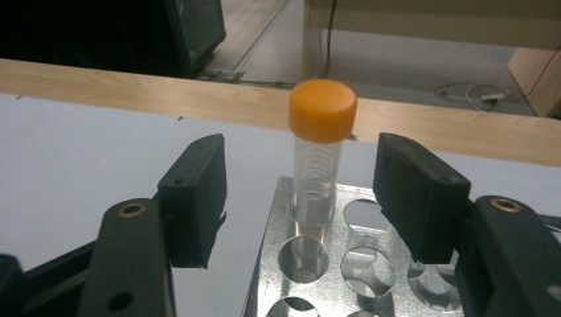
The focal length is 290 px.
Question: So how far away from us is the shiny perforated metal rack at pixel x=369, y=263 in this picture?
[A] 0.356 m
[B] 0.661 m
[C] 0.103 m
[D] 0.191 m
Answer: C

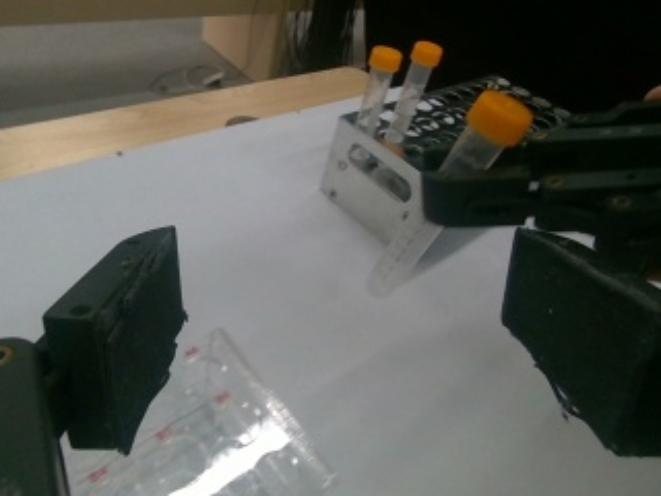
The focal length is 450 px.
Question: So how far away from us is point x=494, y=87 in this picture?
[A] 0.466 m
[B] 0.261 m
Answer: A

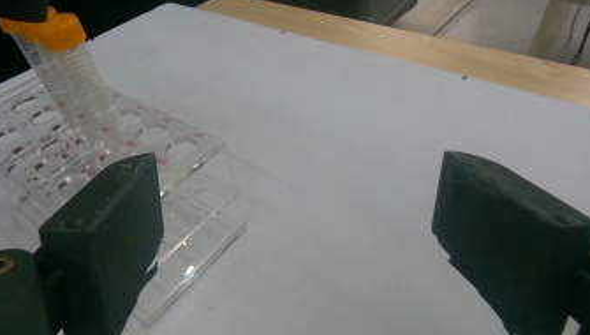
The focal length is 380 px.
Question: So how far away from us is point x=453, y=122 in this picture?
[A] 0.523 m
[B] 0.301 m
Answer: B

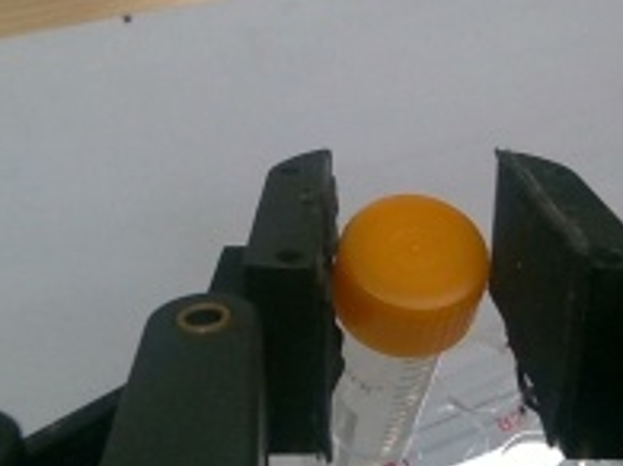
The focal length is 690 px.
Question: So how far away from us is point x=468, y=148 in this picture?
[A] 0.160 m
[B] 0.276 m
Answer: B

